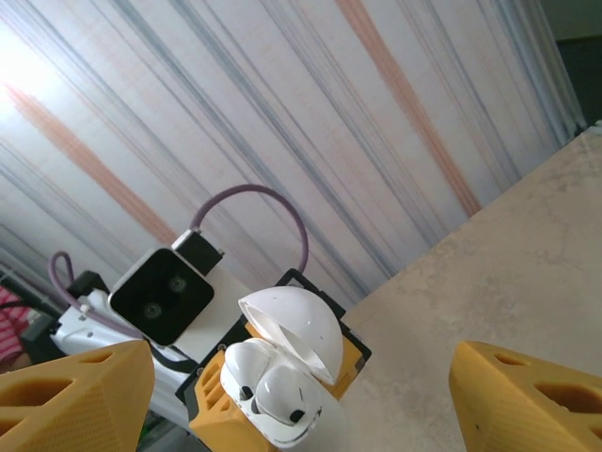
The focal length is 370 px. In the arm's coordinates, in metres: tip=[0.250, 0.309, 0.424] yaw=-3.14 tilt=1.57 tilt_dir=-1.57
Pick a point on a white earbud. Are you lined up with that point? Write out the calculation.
White earbud: pixel (285, 395)
Going straight down, the gripper lands at: (323, 379)
Offset right in the picture ≈ -0.013 m
Offset up in the picture ≈ 0.002 m
Picture right, in the arm's axes = (cos(yaw), sin(yaw)) = (cos(-3.14), sin(-3.14)) = (-1.000, -0.002)
Picture up, in the arm's axes = (-sin(yaw), cos(yaw)) = (0.002, -1.000)
Move = offset right * picture right + offset up * picture up = -0.013 * (-1.000, -0.002) + 0.002 * (0.002, -1.000) = (0.013, -0.002) m
Goal = tip + move = (0.250, 0.309) + (0.013, -0.002) = (0.263, 0.307) m
Length of the move = sqrt(0.013^2 + (-0.002)^2) = 0.013 m
Lined up (within 0.02 m)? 0.013 < 0.02, so yes
